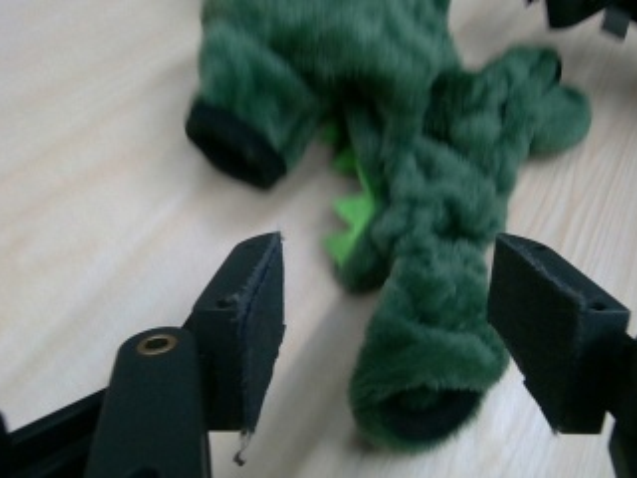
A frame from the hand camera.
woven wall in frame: no
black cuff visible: yes
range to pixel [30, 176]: 7.5 in
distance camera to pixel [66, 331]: 6.3 in
